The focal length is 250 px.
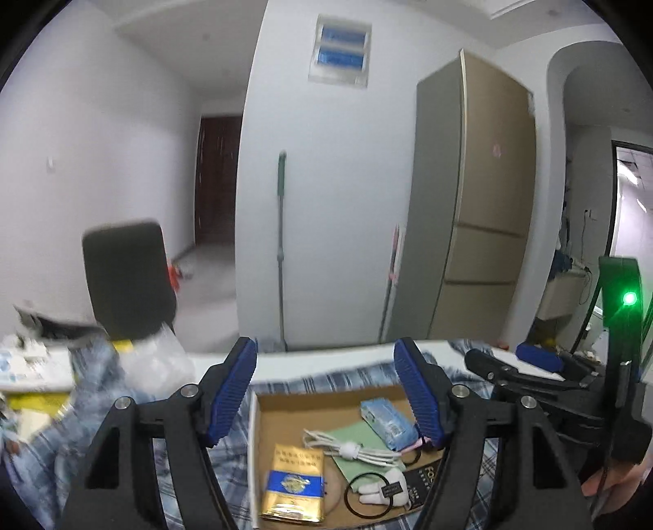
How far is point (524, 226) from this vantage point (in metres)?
0.950

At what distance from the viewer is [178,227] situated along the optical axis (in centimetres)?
306.6

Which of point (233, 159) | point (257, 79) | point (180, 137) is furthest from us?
point (233, 159)

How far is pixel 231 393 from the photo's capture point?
0.287ft

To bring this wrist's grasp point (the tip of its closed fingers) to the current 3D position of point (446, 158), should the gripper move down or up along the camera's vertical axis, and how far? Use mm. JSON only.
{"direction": "up", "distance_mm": 551}

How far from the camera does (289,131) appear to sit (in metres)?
1.139

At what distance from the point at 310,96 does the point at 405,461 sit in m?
1.464

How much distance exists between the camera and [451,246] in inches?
37.34

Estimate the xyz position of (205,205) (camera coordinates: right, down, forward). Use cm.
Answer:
(-193.7, -111.7, 359.1)

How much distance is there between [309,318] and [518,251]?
4.102ft

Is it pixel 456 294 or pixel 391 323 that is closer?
pixel 456 294

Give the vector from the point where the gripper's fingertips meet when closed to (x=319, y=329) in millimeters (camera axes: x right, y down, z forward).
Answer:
(-40, 303, 1404)

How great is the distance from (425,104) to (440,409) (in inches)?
57.46

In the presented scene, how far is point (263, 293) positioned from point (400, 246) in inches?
33.00

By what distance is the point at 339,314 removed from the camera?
1520 mm

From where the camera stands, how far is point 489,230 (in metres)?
0.927

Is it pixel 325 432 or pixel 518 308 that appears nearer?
pixel 325 432

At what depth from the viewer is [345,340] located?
159.1 centimetres

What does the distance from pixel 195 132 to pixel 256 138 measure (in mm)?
2976

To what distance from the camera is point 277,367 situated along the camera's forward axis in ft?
1.340

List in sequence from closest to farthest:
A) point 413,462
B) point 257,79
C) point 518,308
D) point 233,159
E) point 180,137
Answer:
point 413,462, point 257,79, point 518,308, point 180,137, point 233,159

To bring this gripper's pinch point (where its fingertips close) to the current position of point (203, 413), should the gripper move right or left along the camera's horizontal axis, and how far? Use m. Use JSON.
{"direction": "left", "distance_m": 0.043}

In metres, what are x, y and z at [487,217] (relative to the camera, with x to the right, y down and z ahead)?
(0.697, -0.250, 0.904)

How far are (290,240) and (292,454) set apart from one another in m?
1.193

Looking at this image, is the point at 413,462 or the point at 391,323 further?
the point at 391,323

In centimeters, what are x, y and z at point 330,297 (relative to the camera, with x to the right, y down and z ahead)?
(2.4, 12.8, 147.1)

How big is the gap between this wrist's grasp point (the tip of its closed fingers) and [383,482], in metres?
0.206
